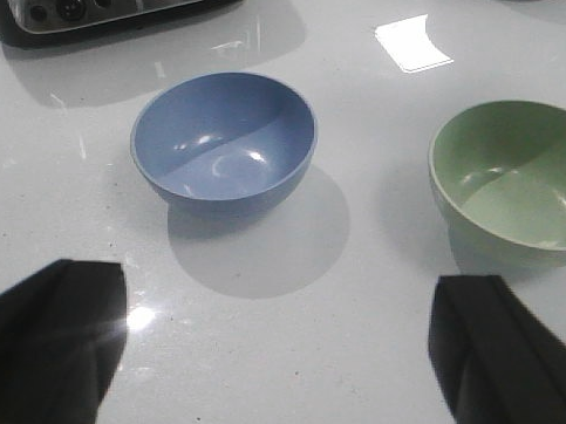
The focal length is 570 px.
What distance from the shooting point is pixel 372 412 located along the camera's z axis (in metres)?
0.344

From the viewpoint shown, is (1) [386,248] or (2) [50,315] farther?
(1) [386,248]

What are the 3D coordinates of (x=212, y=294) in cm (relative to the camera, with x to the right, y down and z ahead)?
(-4.8, 5.6, 39.5)

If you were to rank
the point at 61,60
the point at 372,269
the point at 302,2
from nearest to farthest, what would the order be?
1. the point at 372,269
2. the point at 61,60
3. the point at 302,2

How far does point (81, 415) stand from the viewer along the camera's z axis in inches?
3.49

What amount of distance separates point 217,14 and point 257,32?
0.055 m

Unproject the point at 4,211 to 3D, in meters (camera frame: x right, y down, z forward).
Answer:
(-0.214, -0.001, 0.447)

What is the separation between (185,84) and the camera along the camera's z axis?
44.8cm

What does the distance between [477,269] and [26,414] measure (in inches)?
14.26

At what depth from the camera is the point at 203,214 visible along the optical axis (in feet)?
1.298

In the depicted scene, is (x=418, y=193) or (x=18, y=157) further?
(x=18, y=157)

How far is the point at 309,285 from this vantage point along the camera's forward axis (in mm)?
397

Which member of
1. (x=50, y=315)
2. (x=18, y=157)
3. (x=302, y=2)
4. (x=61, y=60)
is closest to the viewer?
(x=50, y=315)

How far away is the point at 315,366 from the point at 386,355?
44 millimetres

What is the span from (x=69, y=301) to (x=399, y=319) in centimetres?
30.8

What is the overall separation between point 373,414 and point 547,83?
1.126 ft

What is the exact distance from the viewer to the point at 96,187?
45.8cm

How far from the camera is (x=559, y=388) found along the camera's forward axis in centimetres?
7.9

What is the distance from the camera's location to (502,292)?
0.101 meters

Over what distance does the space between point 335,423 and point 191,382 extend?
0.089m

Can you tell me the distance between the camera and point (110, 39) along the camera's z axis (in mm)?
583

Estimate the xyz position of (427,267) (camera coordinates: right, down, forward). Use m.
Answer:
(0.099, 0.038, 0.400)
